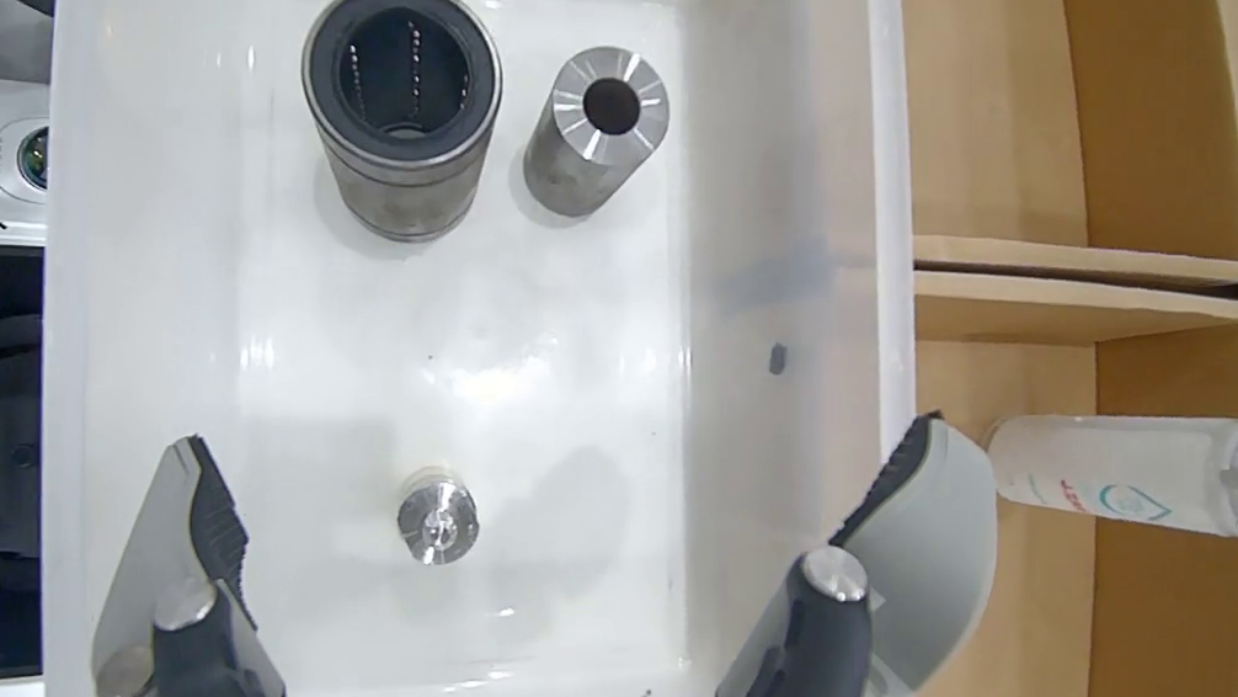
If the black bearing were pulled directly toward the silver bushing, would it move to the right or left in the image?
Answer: right
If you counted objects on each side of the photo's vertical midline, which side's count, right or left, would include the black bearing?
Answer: left
